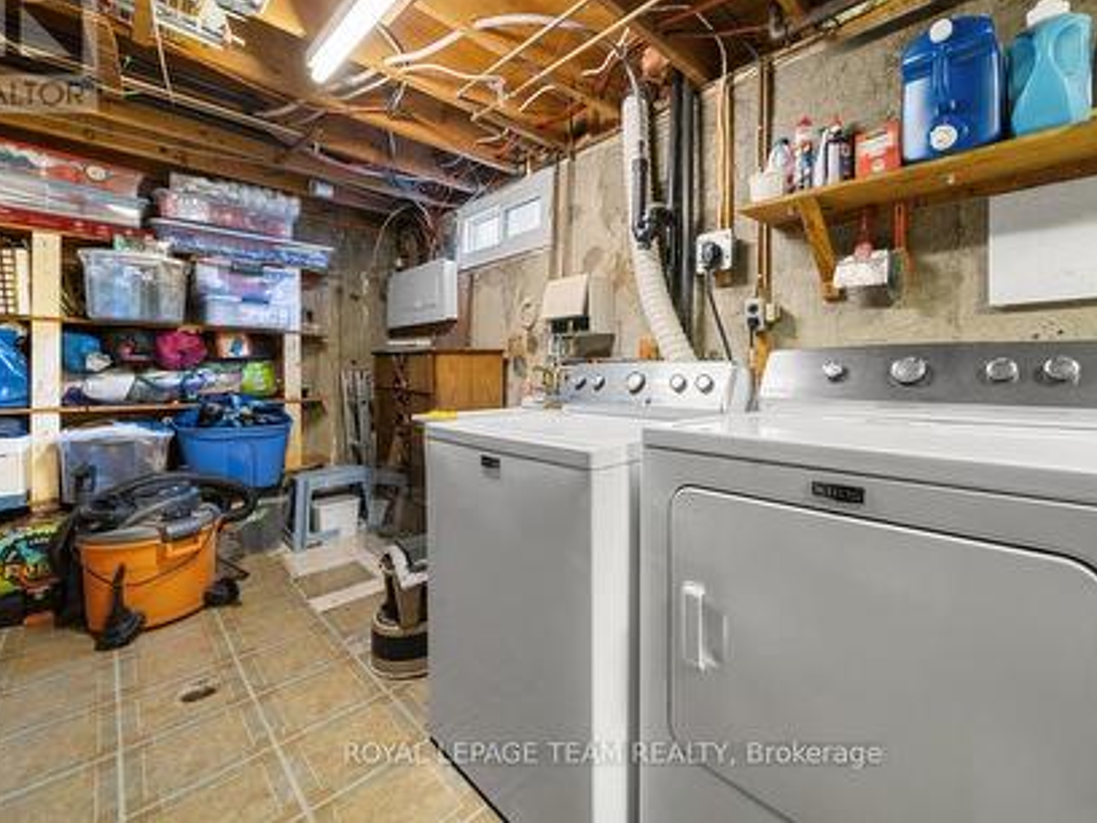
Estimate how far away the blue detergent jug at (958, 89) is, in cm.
126.7
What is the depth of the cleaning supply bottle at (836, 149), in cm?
150.2
